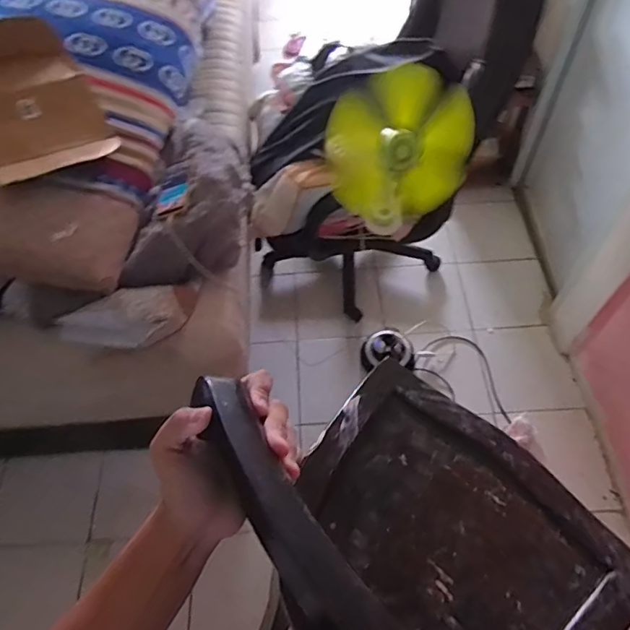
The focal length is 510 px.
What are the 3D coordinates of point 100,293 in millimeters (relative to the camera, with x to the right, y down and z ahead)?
(-438, -44, 1041)

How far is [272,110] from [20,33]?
2.340ft

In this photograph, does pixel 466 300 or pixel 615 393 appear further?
pixel 466 300

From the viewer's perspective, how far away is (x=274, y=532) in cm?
29.3

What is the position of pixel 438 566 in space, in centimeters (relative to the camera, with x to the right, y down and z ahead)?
(15.2, 30.8, 62.3)

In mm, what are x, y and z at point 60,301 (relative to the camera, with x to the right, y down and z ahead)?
(-525, -28, 1050)

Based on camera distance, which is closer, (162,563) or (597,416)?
(162,563)

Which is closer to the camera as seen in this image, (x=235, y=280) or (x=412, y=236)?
(x=235, y=280)

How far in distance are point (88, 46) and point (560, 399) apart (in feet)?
5.610

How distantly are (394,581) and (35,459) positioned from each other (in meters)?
1.417

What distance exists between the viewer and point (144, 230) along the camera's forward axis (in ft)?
3.491

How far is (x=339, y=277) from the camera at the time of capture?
1956 millimetres

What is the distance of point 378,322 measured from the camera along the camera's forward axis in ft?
6.104

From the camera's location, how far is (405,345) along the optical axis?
1726mm

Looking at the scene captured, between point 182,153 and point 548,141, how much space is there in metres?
1.449

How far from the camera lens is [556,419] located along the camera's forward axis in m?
1.659

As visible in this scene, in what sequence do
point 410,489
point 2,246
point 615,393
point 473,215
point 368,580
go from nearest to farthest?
point 368,580
point 410,489
point 2,246
point 615,393
point 473,215

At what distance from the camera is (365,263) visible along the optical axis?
7.024 ft

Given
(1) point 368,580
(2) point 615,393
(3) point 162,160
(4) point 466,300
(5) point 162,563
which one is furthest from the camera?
(4) point 466,300

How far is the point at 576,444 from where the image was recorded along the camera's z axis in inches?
63.19

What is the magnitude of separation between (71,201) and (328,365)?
0.983 metres

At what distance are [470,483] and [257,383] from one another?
43.5 centimetres

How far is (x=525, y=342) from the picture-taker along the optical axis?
70.54 inches
